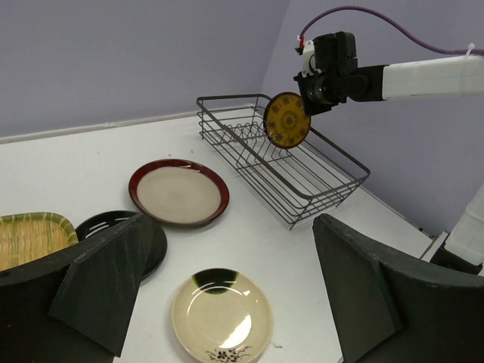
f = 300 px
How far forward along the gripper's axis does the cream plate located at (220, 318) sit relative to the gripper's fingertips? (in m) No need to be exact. 0.04 meters
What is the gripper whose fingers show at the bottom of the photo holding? Nothing; its fingers are open.
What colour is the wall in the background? The wall is a greyish purple.
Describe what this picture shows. Several plates lie on a white table in front of a pair of dark gripper fingers, while another robot arm holds a small round dish at a wire rack.
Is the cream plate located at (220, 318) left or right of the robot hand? Left
